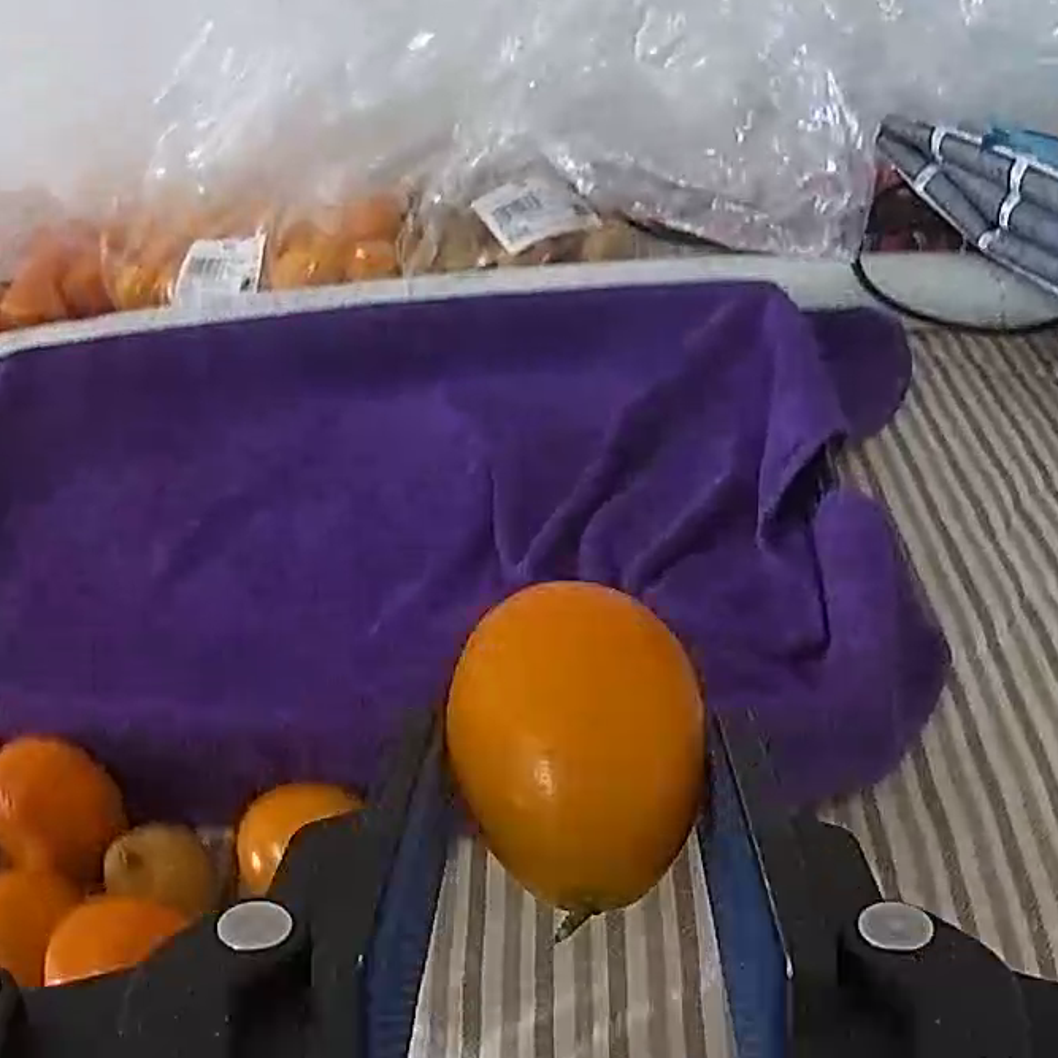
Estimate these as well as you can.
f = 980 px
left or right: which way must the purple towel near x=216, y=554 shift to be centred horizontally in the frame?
right

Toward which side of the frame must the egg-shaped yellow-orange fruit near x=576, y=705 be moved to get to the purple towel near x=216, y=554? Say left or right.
left

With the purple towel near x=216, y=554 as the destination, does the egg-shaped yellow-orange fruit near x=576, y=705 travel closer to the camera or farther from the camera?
farther

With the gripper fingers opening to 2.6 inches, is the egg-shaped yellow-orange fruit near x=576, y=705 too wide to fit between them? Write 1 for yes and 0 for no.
0

